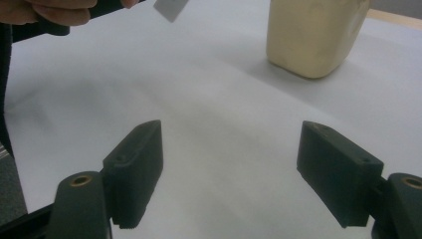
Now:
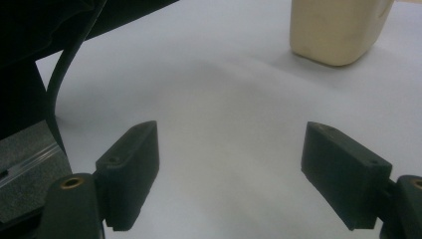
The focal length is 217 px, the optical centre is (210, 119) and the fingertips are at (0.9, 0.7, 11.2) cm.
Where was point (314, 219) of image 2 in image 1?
out of view
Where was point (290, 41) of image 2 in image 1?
[266, 49]
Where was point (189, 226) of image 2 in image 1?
out of view
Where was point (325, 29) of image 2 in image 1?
[302, 41]
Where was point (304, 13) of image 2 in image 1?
[281, 23]
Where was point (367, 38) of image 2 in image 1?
[340, 52]
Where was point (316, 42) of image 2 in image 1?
[292, 53]
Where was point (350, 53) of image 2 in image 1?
[324, 65]
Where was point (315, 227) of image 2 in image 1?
out of view
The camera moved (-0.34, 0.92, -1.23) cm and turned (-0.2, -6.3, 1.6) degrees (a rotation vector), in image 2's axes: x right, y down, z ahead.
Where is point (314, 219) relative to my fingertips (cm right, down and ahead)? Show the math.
Match in image 1: out of view, so can't triangulate
Depth by eye ≈ 14.9 cm
Right of the camera = (x − centre x) × depth ÷ focal length = (314 − 210) × 14.9 ÷ 217 = 7.1 cm
Down from the camera = (y − centre y) × depth ÷ focal length = (219 − 119) × 14.9 ÷ 217 = 6.9 cm
Offset = (right, down, depth) − fingertips = (7.1, 6.9, 14.9) − (0.9, 0.7, 11.2) = (6.2, 6.2, 3.7) cm
Is that point where the fingertips would close? no
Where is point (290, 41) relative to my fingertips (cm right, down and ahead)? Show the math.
Match in image 1: (266, 49)
Lens distortion: small
Corrected for the turn = (266, 49) rotated by (0.2, 6.3, -1.6) degrees = (290, 44)
Parallax in y = 44 − 41 = 3 px, too small to triangulate
Depth by eye ≈ 27.5 cm
Right of the camera = (x − centre x) × depth ÷ focal length = (290 − 210) × 27.5 ÷ 217 = 10.1 cm
Down from the camera = (y − centre y) × depth ÷ focal length = (41 − 119) × 27.5 ÷ 217 = -9.9 cm
Offset = (right, down, depth) − fingertips = (10.1, -9.9, 27.5) − (0.9, 0.7, 11.2) = (9.2, -10.6, 16.3) cm
Is that point where the fingertips would close? no
